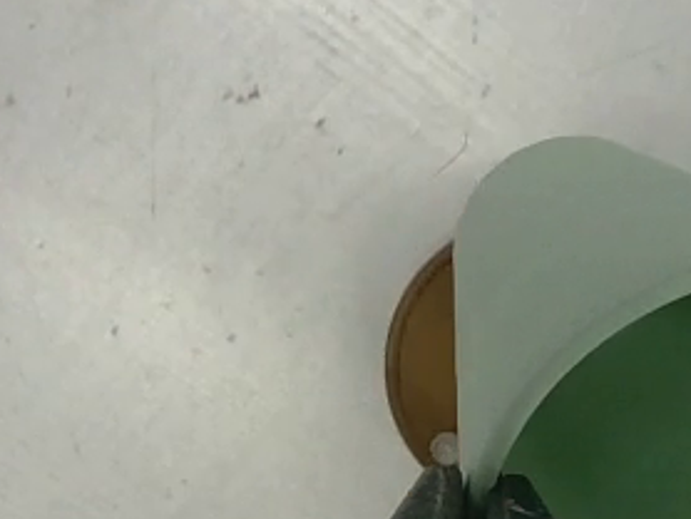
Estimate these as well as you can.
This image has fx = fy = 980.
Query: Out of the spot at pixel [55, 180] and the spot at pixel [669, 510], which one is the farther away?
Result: The spot at pixel [55, 180]
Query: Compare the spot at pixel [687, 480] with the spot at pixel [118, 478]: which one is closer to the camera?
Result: The spot at pixel [687, 480]
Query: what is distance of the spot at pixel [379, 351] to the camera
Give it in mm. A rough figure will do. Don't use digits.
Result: Three hundred forty-seven millimetres
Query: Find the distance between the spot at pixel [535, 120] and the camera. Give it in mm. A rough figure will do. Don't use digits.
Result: Three hundred thirty-five millimetres
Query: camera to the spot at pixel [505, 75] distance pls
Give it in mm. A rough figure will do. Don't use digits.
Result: Three hundred thirty-four millimetres
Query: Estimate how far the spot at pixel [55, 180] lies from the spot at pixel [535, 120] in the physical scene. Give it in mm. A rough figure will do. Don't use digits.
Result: One hundred sixty-two millimetres
